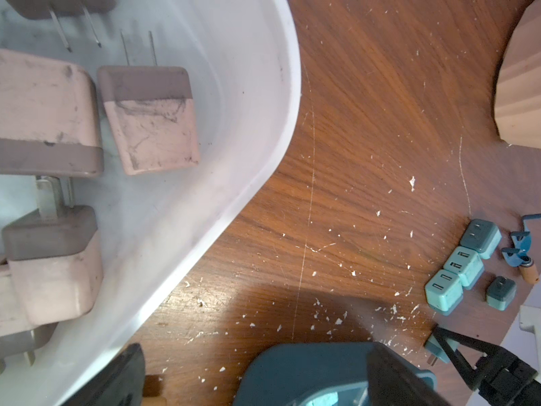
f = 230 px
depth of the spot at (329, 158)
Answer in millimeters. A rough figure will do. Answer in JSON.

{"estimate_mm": 204}

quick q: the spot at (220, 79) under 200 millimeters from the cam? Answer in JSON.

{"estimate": true}

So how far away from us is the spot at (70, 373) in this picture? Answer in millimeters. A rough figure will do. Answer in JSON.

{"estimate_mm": 96}

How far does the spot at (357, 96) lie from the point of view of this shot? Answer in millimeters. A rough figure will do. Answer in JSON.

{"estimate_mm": 203}

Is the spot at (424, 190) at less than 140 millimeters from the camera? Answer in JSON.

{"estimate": false}

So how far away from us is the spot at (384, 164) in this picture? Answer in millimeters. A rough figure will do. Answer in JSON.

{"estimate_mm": 238}

